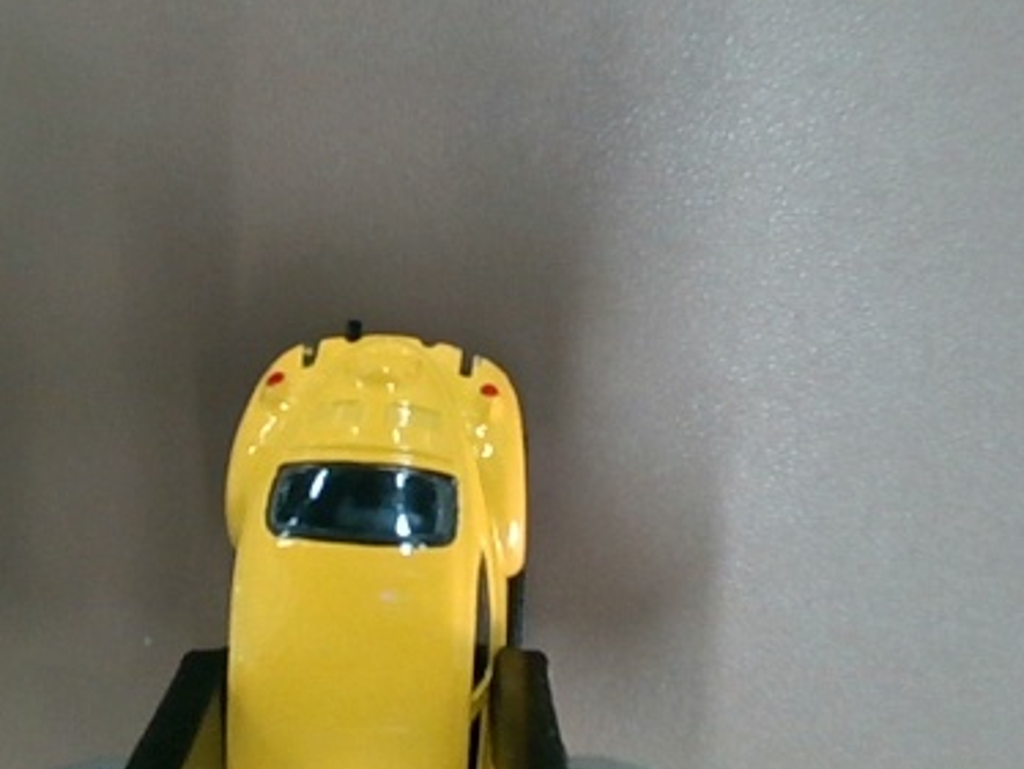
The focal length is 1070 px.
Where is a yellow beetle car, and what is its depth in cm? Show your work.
Pixel: (373, 488)
Edges: (231, 637), (499, 646)
Apparent size = √((499 - 231)² + (646 - 637)²) = 268 px
Physical size ≈ 3.8 cm
Distance from the camera = focal length × physical size / apparent size = 1070 × 3.8 / 268 = 15.2 cm
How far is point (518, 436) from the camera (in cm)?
15.8
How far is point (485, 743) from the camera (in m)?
0.147
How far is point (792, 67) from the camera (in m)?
0.165
